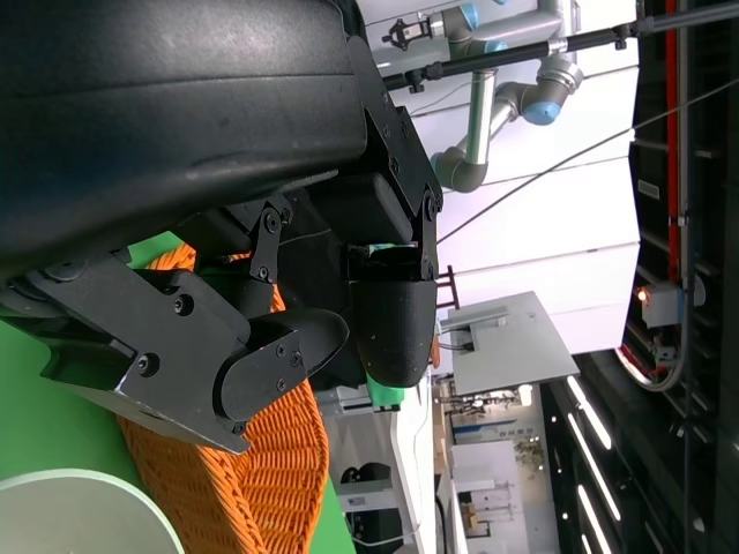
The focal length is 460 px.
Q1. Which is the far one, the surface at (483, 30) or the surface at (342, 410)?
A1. surface at (483, 30)

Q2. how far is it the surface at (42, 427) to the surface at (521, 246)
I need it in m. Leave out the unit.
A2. 2.05

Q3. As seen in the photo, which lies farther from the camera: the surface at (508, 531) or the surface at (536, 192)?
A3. surface at (508, 531)

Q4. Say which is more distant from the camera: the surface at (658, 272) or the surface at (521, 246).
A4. surface at (658, 272)

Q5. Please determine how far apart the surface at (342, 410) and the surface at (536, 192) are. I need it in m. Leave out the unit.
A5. 1.47

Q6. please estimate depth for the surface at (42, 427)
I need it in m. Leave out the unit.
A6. 0.27

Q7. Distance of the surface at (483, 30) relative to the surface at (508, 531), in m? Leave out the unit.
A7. 5.77

